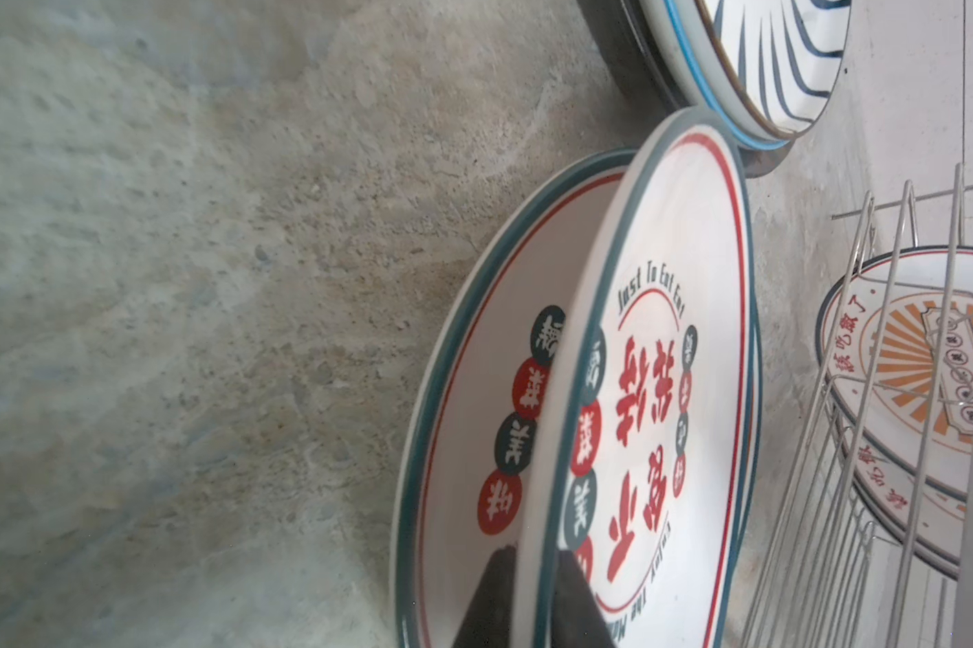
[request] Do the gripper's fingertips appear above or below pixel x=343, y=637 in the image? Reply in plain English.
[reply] In the image, the gripper's fingertips are above pixel x=343, y=637.
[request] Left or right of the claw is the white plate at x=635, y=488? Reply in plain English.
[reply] In the photo, the white plate at x=635, y=488 is found to the right of the gripper.
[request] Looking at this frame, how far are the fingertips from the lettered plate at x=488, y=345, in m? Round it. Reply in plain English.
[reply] Right now, the lettered plate at x=488, y=345 is 0.05 m from the gripper tips.
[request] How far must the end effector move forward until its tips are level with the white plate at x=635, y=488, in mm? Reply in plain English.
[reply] Looking down the gripper's axis, the fingertips are behind the white plate at x=635, y=488 by 49 mm.
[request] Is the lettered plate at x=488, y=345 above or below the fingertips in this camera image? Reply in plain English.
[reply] In the camera image, the lettered plate at x=488, y=345 is above the fingertips.
